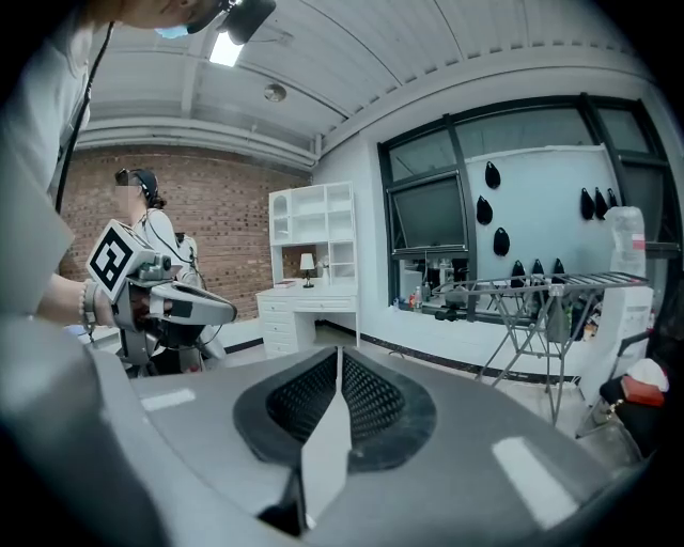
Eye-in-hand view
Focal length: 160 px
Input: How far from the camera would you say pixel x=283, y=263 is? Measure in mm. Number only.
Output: 2097
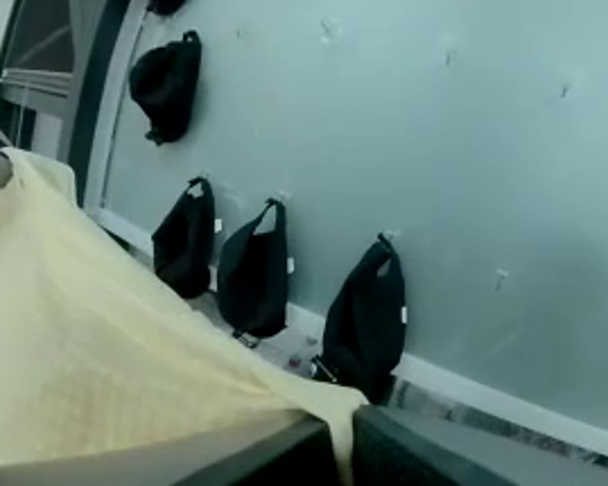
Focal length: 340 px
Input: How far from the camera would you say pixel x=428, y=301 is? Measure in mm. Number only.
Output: 502
